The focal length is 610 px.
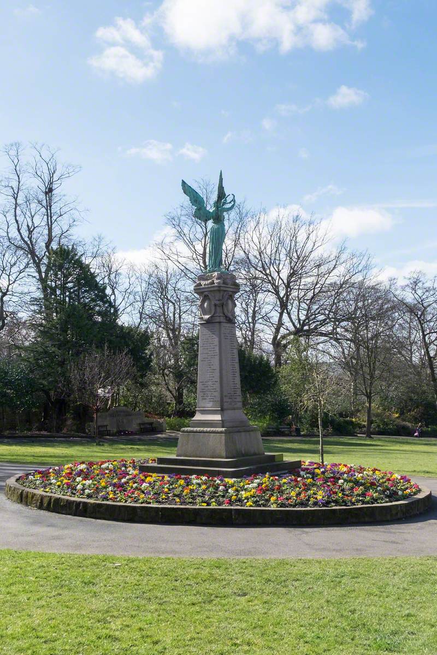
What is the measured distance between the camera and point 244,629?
16.7ft

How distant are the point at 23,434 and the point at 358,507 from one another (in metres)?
24.6

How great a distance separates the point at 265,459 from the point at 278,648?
900 centimetres

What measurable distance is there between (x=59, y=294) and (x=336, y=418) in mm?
20824

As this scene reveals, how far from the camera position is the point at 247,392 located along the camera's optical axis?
130 ft

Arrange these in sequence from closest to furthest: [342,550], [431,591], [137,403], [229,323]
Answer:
[431,591], [342,550], [229,323], [137,403]

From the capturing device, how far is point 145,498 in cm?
1035

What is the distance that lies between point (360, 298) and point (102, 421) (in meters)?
19.9

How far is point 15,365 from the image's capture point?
33906mm

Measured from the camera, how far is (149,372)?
135 ft

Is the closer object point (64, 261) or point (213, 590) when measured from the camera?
point (213, 590)

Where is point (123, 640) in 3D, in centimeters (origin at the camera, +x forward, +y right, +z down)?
(482, -76, 249)

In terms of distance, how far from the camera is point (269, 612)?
5461 millimetres

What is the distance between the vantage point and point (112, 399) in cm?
4188

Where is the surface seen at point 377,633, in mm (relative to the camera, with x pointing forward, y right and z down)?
(5008, 1307, 2522)

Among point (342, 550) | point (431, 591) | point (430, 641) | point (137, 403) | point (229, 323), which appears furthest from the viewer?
point (137, 403)

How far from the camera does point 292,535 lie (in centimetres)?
888

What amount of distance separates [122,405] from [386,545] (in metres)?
35.1

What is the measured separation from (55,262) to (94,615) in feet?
106

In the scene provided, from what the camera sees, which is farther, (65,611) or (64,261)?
(64,261)

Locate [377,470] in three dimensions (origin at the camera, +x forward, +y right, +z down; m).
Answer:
(14.05, 3.67, 3.30)

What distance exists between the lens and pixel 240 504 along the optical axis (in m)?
10.1

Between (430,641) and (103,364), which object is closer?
(430,641)
